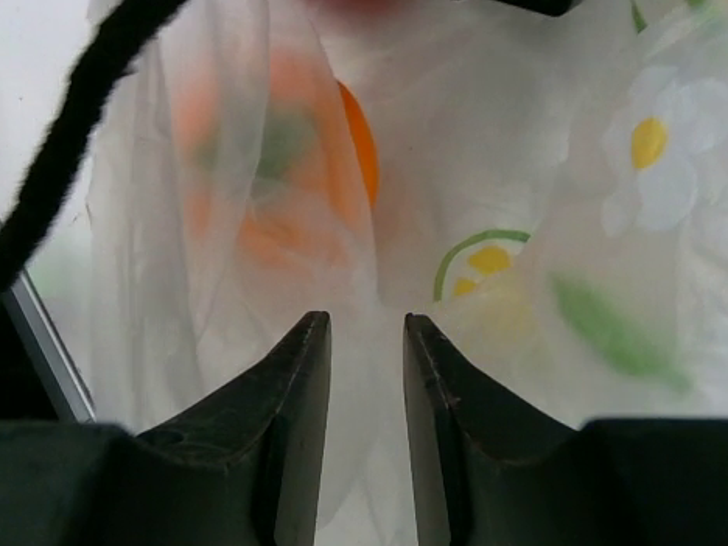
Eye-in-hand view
Please tell me the depth of pixel (97,257) as seen from the camera. Reply in plain English. The distance from the camera to pixel (97,257) is 29cm.
Depth of pixel (100,465) from the viewer? Reply in plain English. The photo places pixel (100,465) at a depth of 4cm.
I want to know how far the plastic bag at pixel (682,305) is from the camera. Reply in plain English. The distance between the lens and the plastic bag at pixel (682,305) is 21cm.
How far back from the lens is pixel (691,154)? Reply in plain English. Looking through the camera, pixel (691,154) is about 22cm away.
